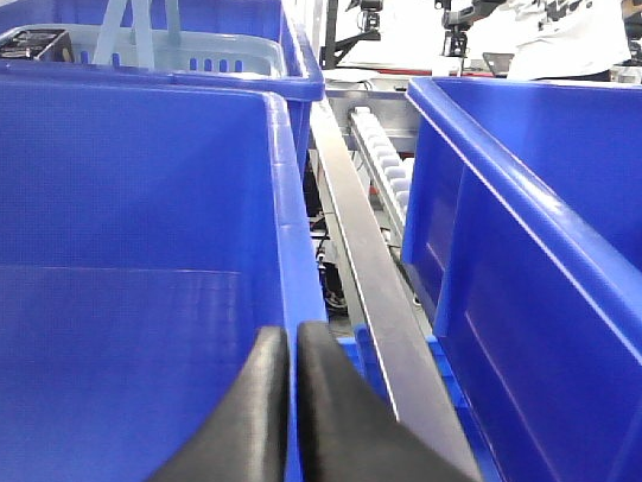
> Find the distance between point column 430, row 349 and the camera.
16.0 inches.
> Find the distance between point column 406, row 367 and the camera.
15.3 inches.
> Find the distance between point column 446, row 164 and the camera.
16.9 inches.
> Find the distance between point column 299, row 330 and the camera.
4.7 inches.
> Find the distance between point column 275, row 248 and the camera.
9.9 inches.
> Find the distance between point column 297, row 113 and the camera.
17.7 inches.
